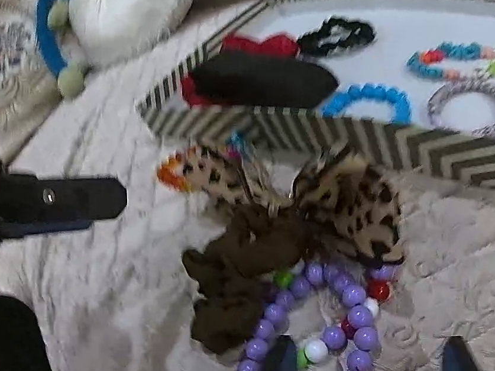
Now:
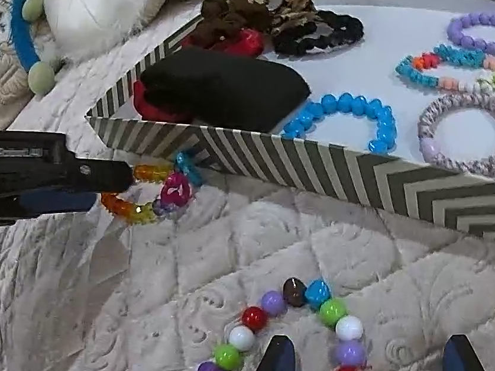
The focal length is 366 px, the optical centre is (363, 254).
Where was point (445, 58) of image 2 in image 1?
[448, 53]
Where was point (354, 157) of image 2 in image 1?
[380, 127]
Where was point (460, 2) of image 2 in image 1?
[461, 5]
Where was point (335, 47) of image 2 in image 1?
[352, 48]
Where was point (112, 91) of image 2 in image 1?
[159, 87]
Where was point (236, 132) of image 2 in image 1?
[286, 113]
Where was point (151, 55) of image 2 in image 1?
[191, 56]
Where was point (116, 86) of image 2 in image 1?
[162, 83]
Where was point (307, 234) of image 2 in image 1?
hidden
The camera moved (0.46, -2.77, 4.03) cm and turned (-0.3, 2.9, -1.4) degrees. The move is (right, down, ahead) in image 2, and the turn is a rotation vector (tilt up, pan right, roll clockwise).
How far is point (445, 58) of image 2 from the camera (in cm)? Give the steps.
In image 1: (448, 53)
Lens distortion: too large to triangulate
Depth ≈ 20.6 cm
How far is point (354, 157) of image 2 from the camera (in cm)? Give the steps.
In image 1: (380, 127)
Lens distortion: too large to triangulate
Depth ≈ 12.9 cm
